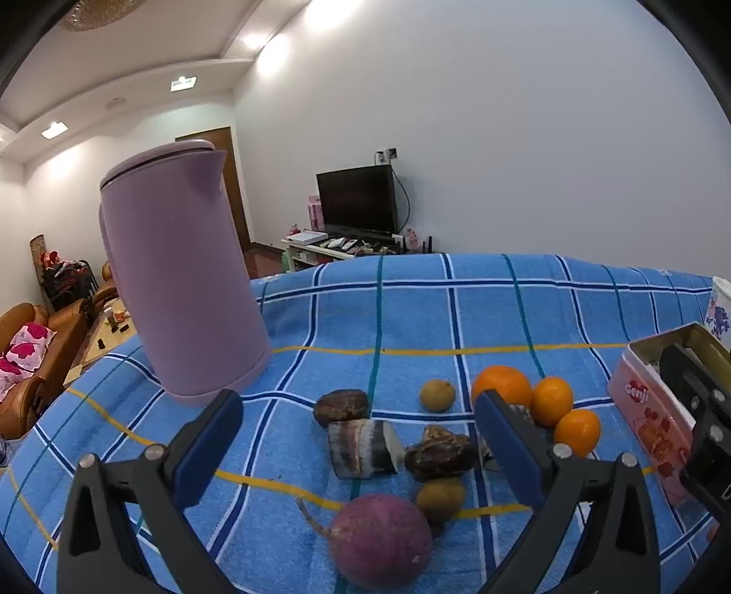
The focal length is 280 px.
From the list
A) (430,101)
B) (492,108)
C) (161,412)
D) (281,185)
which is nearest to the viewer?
(161,412)

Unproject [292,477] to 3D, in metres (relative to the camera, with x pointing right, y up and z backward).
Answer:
(-0.042, -0.105, -0.153)

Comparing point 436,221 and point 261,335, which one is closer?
point 261,335

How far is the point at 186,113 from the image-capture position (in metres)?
2.762

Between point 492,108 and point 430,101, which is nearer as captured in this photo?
point 492,108

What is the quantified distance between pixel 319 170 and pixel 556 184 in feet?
6.304

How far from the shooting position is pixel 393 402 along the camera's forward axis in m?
0.213

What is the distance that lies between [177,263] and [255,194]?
3.962 meters

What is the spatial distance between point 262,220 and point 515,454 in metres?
4.063

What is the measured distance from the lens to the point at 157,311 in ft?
0.622

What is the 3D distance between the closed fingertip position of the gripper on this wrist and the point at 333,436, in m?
0.045

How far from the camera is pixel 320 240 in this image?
2.140m

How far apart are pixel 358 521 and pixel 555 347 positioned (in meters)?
0.250

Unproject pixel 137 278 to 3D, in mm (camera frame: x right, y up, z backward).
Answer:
(-180, 28, -175)

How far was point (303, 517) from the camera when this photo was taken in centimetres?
12.9

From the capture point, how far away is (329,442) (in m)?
0.149

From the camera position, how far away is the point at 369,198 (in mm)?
1720

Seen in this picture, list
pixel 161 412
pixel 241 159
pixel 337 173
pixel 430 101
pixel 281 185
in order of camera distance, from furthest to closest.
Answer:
pixel 241 159 → pixel 281 185 → pixel 337 173 → pixel 430 101 → pixel 161 412

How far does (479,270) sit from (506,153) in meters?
1.198

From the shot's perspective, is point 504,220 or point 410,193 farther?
point 410,193

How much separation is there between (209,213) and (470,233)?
4.836 feet

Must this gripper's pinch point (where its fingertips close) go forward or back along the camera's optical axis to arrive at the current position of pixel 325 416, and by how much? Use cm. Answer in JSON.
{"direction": "forward", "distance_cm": 4.8}

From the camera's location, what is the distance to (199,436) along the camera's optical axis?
7.0 cm

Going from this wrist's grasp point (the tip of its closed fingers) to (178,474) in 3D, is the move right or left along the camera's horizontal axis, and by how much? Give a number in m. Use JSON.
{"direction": "left", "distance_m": 0.048}

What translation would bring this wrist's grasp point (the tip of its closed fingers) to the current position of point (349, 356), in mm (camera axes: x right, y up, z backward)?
(-7, -8, -142)

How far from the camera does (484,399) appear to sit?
9.6 cm

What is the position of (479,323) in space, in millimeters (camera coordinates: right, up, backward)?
(124, -11, -268)
